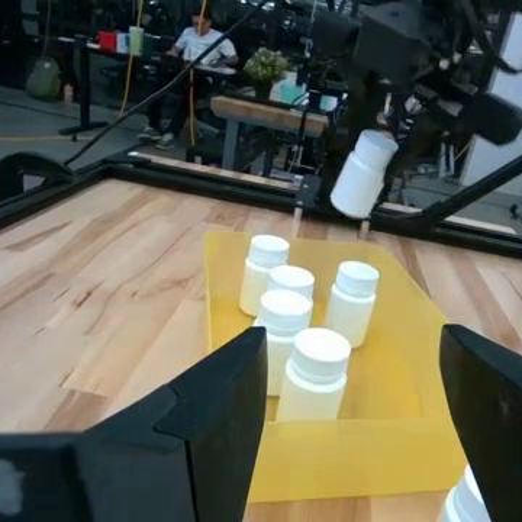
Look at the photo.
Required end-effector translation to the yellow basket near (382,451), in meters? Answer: right: 0.026 m, down: 0.130 m, forward: 0.113 m
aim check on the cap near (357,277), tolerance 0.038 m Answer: nope
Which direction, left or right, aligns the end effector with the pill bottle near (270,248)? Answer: left
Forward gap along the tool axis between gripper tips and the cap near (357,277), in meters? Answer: 0.274 m
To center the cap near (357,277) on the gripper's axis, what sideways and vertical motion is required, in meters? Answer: right: 0.023 m, down: 0.089 m
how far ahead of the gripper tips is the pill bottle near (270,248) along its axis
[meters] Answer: 0.303 m
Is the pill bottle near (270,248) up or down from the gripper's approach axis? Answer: down
